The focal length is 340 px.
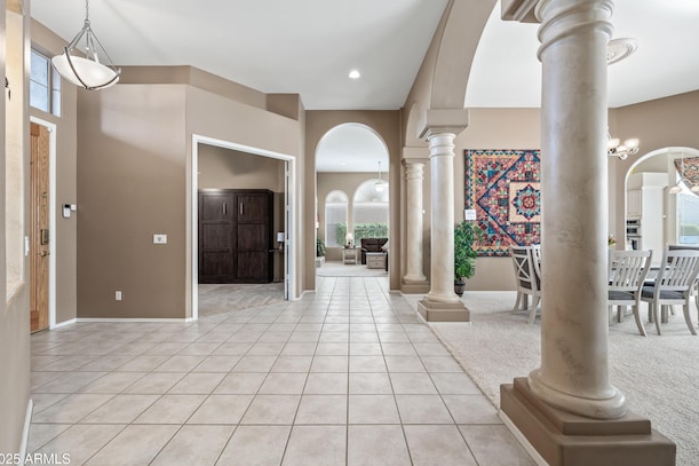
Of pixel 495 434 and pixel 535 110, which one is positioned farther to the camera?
pixel 535 110

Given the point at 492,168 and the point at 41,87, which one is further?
the point at 492,168

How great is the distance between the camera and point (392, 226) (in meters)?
6.75

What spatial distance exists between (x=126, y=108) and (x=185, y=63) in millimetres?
1102

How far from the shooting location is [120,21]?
159 inches

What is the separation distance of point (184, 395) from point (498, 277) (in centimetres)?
589

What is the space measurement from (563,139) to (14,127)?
2.91 meters

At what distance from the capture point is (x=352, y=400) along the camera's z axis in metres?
2.38

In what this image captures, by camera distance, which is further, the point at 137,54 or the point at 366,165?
the point at 366,165

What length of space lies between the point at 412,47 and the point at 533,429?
4449mm

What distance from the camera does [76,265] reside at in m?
4.55

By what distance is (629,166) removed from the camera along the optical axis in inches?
255

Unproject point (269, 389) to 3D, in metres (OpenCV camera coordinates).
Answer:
(-0.61, 1.19, 2.56)

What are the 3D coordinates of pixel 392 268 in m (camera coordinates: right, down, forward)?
(0.87, 0.71, 6.73)

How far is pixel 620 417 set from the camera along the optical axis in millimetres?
1599

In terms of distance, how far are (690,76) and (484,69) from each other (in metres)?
3.39

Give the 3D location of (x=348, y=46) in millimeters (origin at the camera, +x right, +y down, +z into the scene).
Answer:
(-12, -2473, 4507)

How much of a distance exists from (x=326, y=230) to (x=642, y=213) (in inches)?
395

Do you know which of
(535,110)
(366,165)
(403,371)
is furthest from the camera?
(366,165)

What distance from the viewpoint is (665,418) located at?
2.09 m

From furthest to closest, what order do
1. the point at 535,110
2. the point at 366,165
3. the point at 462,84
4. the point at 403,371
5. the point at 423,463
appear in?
the point at 366,165, the point at 535,110, the point at 462,84, the point at 403,371, the point at 423,463

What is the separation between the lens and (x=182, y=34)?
4310 millimetres

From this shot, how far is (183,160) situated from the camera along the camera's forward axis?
4.57 meters
